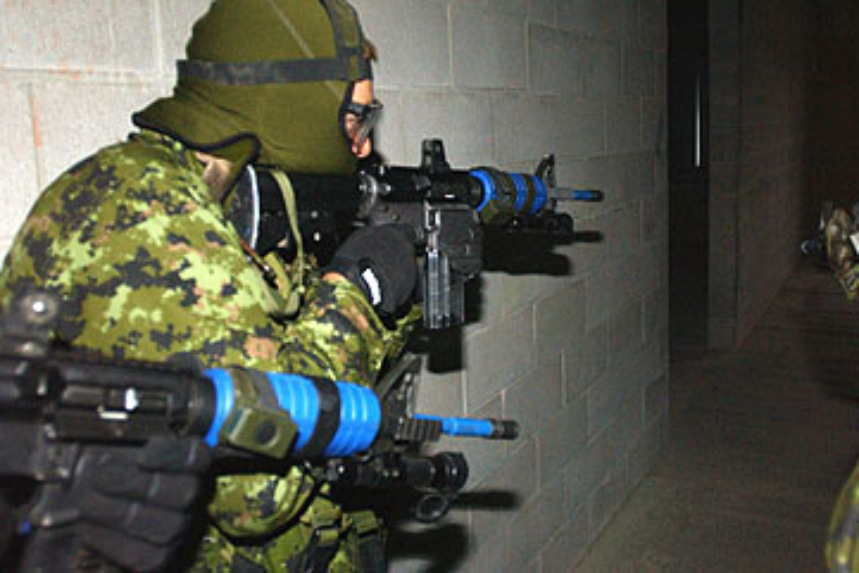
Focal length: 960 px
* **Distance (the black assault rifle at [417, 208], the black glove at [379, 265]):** 19 centimetres
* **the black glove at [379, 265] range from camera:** 135 centimetres
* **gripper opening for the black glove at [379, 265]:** 10 centimetres
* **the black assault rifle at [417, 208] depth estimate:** 151 centimetres
